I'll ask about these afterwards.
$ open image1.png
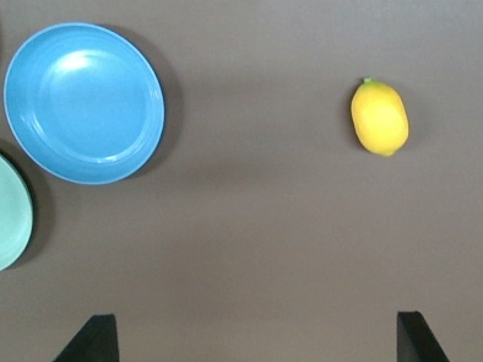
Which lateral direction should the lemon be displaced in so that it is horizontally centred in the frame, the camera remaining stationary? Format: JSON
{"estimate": "left"}
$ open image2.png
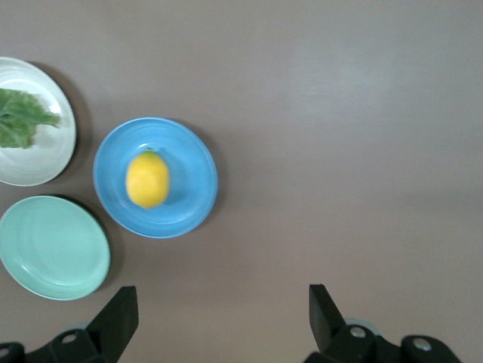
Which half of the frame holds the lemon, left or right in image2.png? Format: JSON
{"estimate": "left"}
